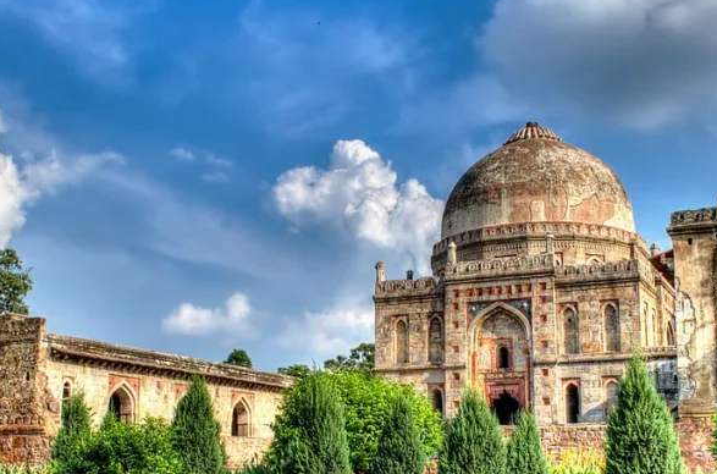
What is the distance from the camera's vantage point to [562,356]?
33233 millimetres

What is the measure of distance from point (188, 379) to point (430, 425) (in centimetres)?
870

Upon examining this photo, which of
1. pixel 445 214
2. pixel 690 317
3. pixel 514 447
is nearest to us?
pixel 514 447

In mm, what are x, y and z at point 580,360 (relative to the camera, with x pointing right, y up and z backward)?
(7678, -4286, -32845)

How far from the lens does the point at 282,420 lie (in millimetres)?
18012

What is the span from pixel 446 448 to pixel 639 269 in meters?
20.3

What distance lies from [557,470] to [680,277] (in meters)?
6.63

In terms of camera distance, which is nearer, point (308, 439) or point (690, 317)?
point (308, 439)

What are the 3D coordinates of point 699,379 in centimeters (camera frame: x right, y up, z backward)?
(793, -331, -2209)

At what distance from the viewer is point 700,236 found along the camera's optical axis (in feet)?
74.7

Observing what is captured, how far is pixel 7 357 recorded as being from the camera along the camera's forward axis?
83.3 feet

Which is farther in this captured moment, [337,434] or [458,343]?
[458,343]

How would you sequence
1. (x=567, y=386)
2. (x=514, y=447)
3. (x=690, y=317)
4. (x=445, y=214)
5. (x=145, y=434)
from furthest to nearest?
(x=445, y=214)
(x=567, y=386)
(x=690, y=317)
(x=514, y=447)
(x=145, y=434)

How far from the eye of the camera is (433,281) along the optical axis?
3624 centimetres

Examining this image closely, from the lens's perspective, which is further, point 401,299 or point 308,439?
point 401,299

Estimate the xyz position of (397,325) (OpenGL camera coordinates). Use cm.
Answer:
(149, -338, -3634)

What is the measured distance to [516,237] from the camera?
3732 cm

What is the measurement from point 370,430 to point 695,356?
812 cm

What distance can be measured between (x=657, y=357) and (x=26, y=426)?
709 inches

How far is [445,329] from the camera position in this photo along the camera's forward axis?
35.1 meters

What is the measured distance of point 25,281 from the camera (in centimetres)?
3670

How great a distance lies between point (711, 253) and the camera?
22.7m

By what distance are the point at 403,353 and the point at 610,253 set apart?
9123mm
